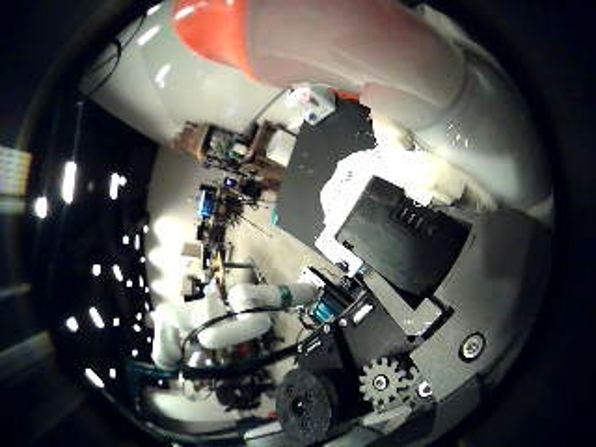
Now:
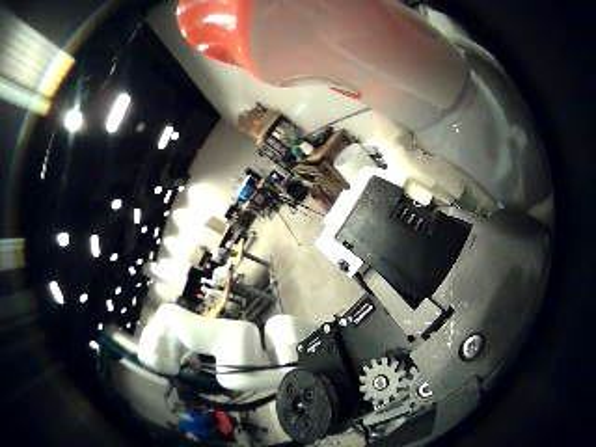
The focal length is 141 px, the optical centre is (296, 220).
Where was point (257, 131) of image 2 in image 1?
[194, 148]
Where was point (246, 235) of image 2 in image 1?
[224, 248]
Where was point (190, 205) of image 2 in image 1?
[161, 242]
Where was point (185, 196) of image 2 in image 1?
[153, 235]
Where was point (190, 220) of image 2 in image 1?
[167, 256]
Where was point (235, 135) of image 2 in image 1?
[176, 158]
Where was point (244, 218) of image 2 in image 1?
[217, 233]
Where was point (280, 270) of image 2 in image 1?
[263, 266]
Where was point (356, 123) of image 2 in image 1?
[276, 112]
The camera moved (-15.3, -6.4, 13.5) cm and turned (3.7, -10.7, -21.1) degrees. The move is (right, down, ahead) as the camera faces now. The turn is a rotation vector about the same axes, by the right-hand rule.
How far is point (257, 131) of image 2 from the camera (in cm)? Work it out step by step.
In image 1: (194, 148)
Lens distortion: too large to triangulate
Depth by eye ≈ 176.1 cm
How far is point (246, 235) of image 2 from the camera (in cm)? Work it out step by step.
In image 1: (224, 248)
Lens distortion: small
Corrected for the turn = (224, 248) rotated by (-3.7, 10.7, 21.1) degrees = (247, 233)
Shift in y = 233 − 235 = -2 px, too small to triangulate
Depth by eye ≈ 475.8 cm
